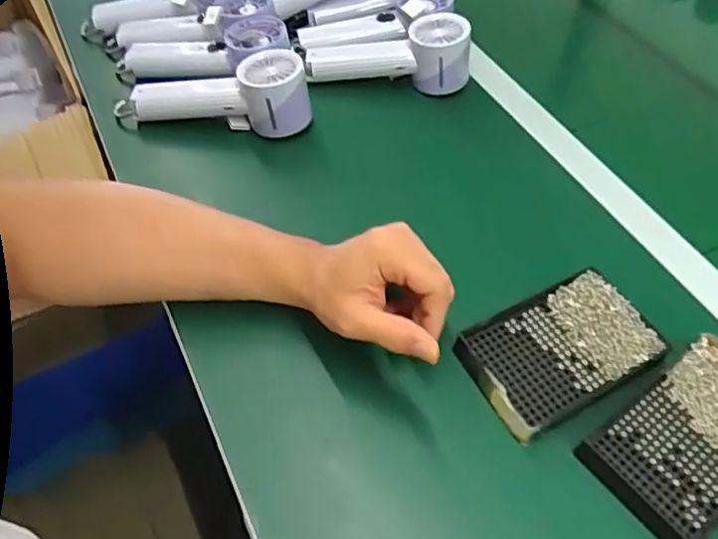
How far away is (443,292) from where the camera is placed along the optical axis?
1.390 ft

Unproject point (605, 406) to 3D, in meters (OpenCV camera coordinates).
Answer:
(0.174, 0.097, 0.440)

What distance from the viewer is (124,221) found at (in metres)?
0.448

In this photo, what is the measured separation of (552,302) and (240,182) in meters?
0.336

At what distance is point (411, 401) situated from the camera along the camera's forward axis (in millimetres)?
461

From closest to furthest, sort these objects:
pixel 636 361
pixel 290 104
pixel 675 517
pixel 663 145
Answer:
pixel 675 517 → pixel 636 361 → pixel 290 104 → pixel 663 145

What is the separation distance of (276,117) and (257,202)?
10.2 centimetres

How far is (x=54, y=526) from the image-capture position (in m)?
0.529

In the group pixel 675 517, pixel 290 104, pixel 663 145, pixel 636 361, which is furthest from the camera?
pixel 663 145

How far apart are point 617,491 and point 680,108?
494 mm

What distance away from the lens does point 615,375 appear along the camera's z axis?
0.456 m

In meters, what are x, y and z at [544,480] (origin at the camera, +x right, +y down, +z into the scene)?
(0.130, 0.148, 0.436)

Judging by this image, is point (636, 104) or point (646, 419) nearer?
point (646, 419)

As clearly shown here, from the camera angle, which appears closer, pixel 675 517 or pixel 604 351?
pixel 675 517

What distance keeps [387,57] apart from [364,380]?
0.363 meters

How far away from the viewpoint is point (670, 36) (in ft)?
3.504

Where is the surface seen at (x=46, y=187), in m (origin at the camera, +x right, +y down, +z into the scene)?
(-0.229, -0.060, 0.455)

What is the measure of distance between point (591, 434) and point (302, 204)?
365mm

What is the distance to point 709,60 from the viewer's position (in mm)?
999

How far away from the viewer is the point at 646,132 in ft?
2.489

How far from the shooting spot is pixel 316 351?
1.539 feet

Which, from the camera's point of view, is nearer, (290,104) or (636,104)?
(290,104)

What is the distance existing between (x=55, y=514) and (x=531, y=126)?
0.594 metres
